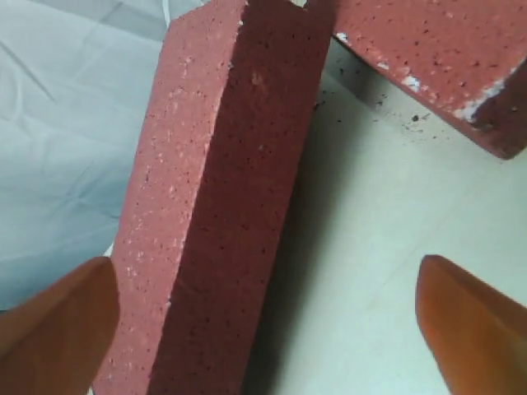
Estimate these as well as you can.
To aim at the brick at <236, 80>, where should the TCP go, across and up or down?
[a] left 1.3 cm, down 5.0 cm
[b] left 1.3 cm, up 5.0 cm
=> [b] left 1.3 cm, up 5.0 cm
Would the gripper still be short of the brick at <236, 80> after advancing 16 cm in the direction it points?
[a] No
[b] Yes
=> [a] No
